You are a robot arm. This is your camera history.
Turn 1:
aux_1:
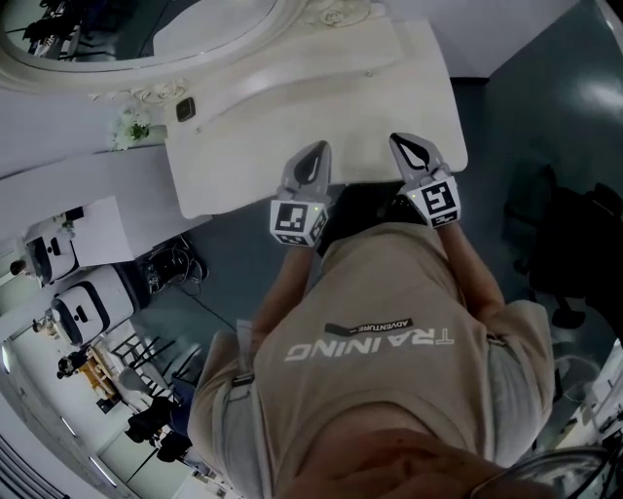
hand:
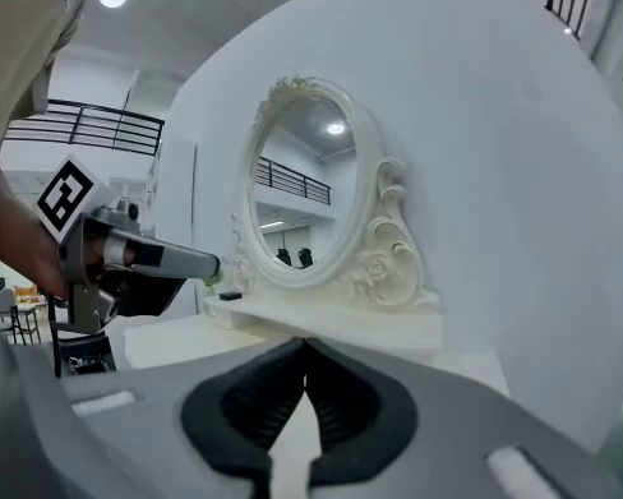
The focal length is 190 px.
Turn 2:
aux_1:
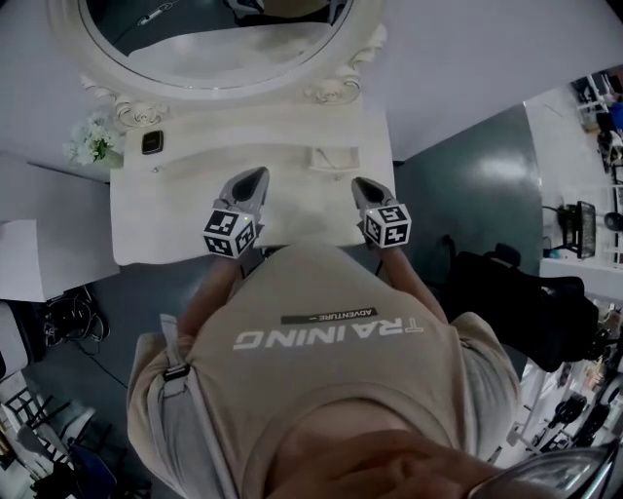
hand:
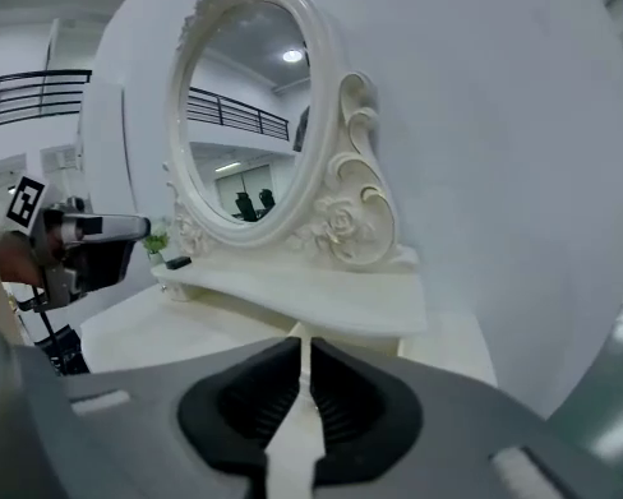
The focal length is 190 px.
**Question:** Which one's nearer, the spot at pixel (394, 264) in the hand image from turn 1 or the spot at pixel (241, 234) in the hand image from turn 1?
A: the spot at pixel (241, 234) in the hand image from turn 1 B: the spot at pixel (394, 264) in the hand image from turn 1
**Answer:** B

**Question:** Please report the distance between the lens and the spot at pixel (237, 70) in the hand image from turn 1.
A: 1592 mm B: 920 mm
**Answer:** B

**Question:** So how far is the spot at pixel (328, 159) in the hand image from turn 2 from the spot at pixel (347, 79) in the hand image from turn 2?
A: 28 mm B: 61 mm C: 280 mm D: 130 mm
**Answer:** D

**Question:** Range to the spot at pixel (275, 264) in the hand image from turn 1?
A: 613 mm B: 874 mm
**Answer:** A

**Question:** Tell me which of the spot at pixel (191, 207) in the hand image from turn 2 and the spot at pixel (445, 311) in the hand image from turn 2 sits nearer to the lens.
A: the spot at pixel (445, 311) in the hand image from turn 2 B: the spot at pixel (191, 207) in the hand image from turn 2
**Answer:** A

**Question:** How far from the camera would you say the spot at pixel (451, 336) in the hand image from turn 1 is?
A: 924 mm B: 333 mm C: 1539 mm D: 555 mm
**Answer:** B

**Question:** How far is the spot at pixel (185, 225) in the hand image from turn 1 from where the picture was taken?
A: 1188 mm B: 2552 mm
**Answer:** A

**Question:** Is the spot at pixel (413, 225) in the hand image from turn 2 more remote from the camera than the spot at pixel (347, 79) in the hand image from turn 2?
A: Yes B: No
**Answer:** A

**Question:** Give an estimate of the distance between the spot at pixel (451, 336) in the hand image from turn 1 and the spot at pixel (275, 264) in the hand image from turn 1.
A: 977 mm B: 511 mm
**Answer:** B

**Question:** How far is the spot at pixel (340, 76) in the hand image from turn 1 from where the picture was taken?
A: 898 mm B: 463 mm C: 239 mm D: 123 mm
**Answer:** B

